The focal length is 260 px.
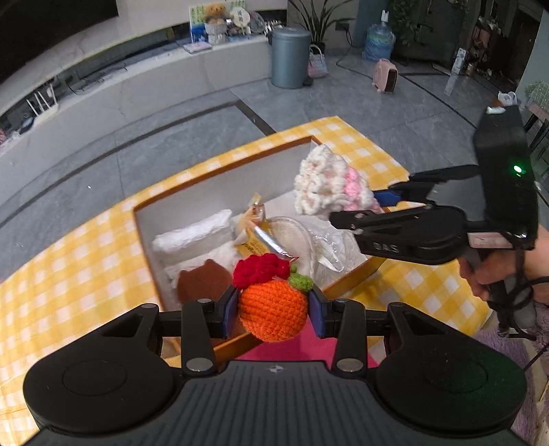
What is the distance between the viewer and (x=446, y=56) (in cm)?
211.5

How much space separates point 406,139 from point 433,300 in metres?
1.203

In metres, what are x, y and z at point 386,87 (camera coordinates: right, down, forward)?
(0.786, -1.005, 1.499)

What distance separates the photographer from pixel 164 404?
0.142 feet

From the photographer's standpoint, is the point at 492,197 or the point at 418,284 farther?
the point at 418,284

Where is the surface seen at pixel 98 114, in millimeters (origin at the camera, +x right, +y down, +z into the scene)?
(-1042, -674, 1123)

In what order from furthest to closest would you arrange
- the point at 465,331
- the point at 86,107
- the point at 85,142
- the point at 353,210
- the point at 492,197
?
the point at 85,142, the point at 86,107, the point at 465,331, the point at 353,210, the point at 492,197

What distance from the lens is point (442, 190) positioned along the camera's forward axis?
0.160 meters

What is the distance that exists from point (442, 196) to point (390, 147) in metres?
1.223

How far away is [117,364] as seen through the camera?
5.2cm

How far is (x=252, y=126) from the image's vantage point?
126.1 cm

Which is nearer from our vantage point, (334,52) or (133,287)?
(133,287)

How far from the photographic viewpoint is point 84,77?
3.508 ft

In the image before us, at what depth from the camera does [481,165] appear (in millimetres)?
102

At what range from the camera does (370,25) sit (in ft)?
5.786

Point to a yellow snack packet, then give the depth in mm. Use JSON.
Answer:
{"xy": [256, 240], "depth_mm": 327}

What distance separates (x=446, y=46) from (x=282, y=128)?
108.16 inches

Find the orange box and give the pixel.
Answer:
(223,161)

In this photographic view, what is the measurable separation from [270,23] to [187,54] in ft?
2.183
